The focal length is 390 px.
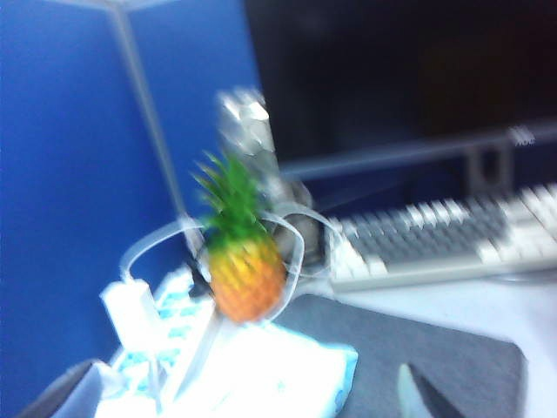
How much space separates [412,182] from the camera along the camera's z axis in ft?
2.198

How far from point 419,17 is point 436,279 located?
32.5 centimetres

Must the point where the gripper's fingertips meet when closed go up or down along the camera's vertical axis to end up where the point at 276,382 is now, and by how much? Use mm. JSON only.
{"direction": "down", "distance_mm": 112}

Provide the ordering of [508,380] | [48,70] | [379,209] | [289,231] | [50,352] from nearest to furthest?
[508,380] < [50,352] < [48,70] < [289,231] < [379,209]

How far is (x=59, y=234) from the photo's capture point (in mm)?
434

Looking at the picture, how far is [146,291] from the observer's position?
1.571 feet

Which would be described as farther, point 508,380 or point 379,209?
point 379,209

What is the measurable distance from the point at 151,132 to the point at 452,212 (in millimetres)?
512

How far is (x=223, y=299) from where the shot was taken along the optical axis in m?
0.509

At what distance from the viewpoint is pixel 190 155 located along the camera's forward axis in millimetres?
712

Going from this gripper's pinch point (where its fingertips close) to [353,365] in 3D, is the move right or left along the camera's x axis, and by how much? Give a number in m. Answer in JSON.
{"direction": "right", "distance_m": 0.074}

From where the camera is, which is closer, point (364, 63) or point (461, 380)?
point (461, 380)

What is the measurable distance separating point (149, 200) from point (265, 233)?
23.8 cm

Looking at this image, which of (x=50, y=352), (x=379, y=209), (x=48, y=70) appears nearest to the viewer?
(x=50, y=352)

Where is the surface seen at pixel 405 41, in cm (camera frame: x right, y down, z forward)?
(13.9, -19.6, 46.2)

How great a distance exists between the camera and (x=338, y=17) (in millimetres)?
458

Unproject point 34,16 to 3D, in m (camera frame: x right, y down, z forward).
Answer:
(-0.287, -0.220, 0.449)

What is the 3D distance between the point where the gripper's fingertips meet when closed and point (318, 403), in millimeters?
259

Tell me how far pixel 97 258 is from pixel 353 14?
1.384 ft

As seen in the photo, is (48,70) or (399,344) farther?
(48,70)

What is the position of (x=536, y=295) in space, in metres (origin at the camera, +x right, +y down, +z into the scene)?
(0.304, 0.104, 0.481)

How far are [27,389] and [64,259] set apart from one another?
5.23 inches

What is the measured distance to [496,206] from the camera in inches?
23.50

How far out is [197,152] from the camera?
708 mm

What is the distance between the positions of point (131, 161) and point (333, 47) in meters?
0.343

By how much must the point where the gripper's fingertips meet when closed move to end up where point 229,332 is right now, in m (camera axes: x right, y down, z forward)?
(-0.065, 0.123, 0.425)

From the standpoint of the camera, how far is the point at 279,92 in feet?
1.620
